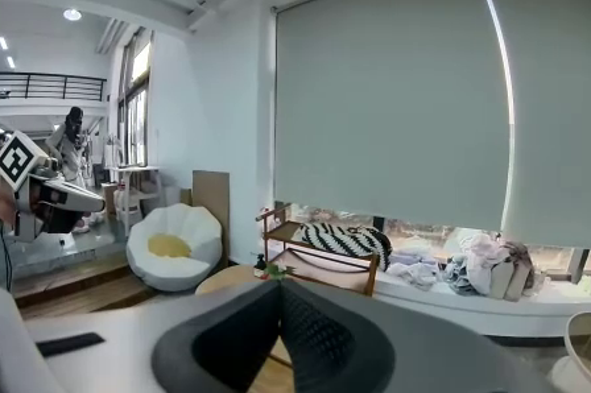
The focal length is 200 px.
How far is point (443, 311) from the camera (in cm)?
94.5
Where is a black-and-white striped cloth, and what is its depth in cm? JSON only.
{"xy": [355, 241], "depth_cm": 94.4}
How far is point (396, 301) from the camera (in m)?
1.110
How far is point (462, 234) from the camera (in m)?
1.205
